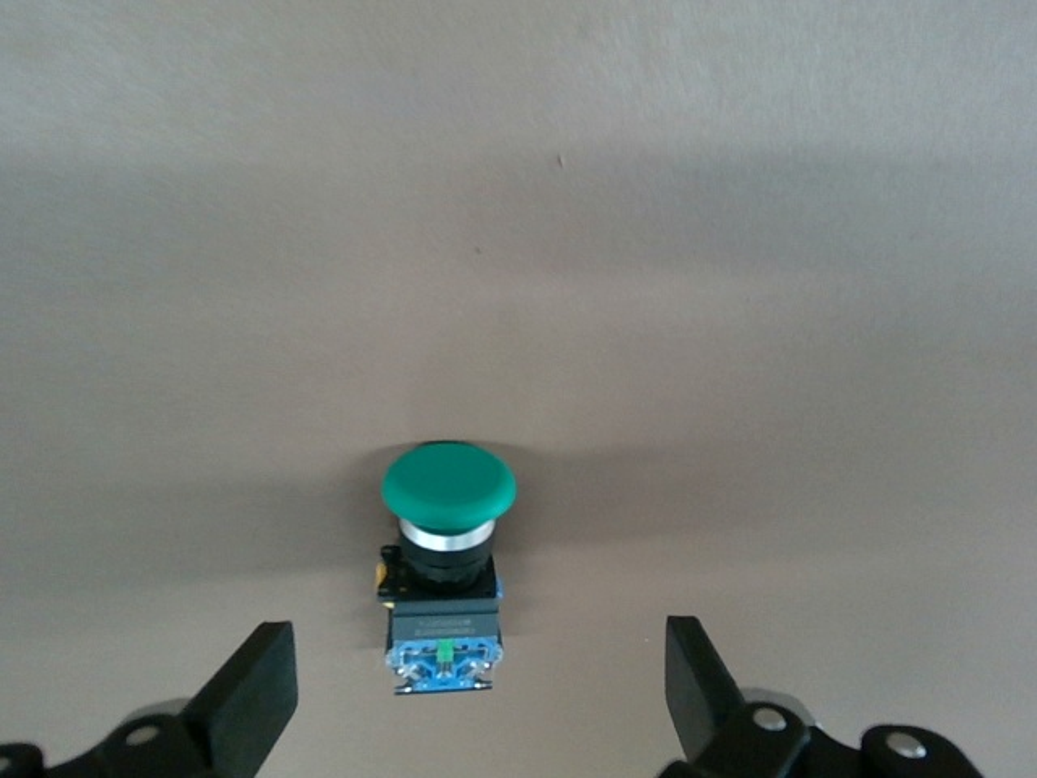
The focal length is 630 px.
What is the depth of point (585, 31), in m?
0.159
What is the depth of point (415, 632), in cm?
19.6
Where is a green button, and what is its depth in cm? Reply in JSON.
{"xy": [448, 487], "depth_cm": 18.2}
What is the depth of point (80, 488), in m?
0.186
